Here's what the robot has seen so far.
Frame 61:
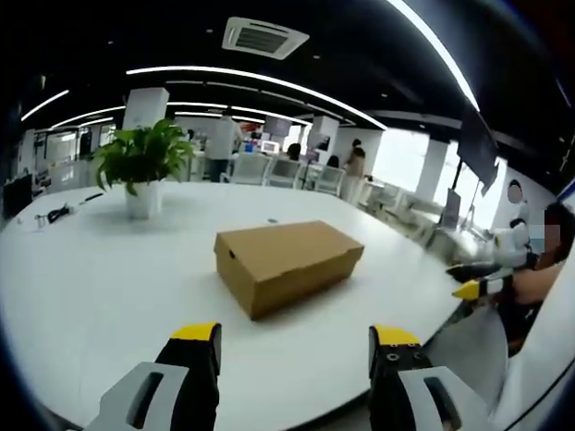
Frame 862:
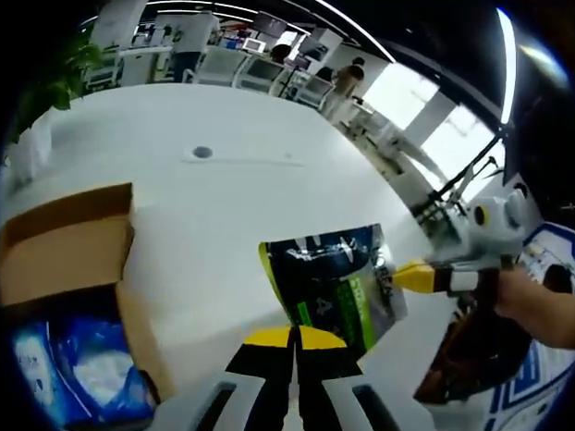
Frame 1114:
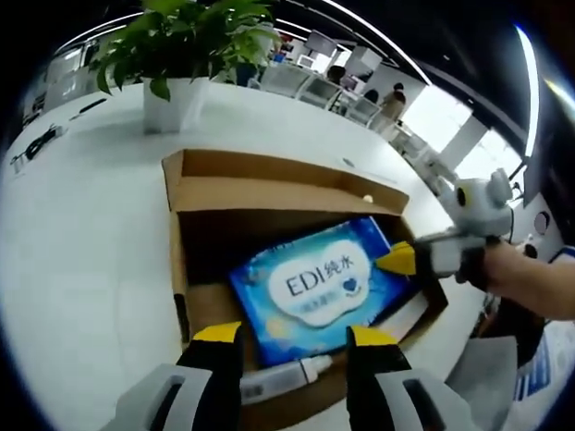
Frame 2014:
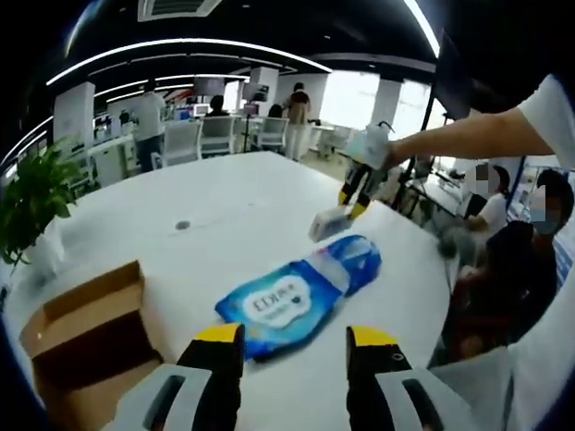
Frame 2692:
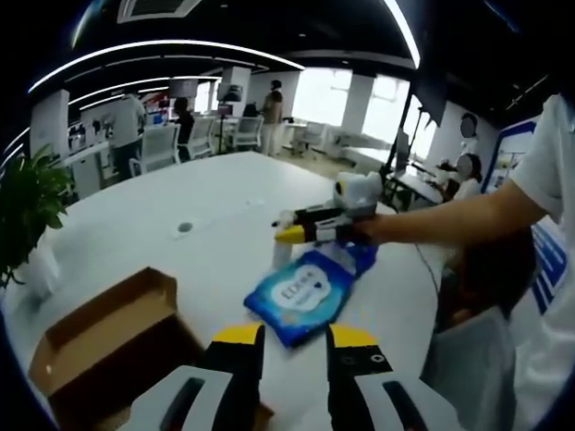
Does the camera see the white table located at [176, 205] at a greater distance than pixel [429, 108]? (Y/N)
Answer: N
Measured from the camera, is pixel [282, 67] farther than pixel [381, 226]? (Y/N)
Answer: Y
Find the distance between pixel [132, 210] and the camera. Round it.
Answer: 49 cm
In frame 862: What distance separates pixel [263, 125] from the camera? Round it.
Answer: 56 cm
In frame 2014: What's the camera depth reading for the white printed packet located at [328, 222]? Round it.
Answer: 37 cm
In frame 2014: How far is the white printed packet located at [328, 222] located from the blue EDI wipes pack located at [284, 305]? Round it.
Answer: 18 cm
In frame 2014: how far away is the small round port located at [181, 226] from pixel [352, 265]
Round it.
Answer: 43 cm
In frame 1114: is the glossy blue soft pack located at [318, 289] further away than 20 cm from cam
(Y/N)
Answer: N
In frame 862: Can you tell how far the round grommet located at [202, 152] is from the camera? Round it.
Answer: 36 cm
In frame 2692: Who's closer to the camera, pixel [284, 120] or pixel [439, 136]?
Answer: pixel [439, 136]
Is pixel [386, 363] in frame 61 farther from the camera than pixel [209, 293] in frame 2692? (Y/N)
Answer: N
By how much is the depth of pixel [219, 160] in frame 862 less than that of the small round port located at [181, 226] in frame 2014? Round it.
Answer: 10 cm
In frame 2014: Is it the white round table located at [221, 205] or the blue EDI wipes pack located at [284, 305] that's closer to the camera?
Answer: the blue EDI wipes pack
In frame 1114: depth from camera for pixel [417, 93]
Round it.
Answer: 383 cm
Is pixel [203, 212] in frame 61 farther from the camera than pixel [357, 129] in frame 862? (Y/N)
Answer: N
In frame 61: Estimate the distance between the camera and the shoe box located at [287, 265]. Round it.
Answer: 30 cm
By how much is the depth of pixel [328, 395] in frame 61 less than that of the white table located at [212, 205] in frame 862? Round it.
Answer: 11 cm
